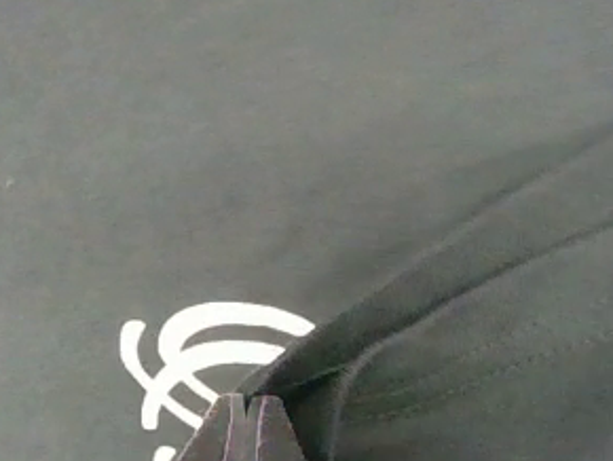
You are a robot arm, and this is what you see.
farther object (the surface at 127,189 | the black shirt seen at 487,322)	the surface at 127,189
